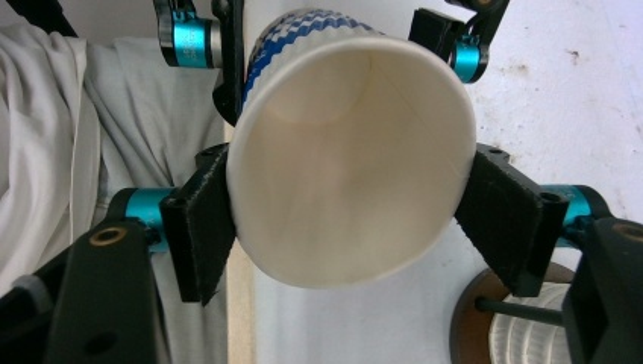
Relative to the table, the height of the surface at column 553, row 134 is 0 mm.
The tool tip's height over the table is 99 mm.
